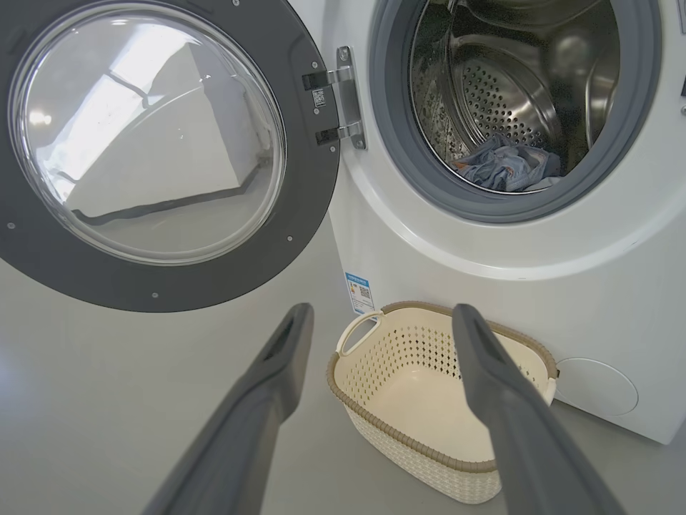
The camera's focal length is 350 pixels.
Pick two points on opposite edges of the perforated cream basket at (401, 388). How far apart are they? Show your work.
Physical size: about 24.6 cm
Opposite edges: (378, 311), (432, 487)
Size in pixels = sqrt((432 - 378)^2 + (487 - 311)^2) = 184 px
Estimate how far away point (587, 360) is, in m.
0.443
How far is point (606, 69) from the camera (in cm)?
55.3
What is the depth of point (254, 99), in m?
0.411
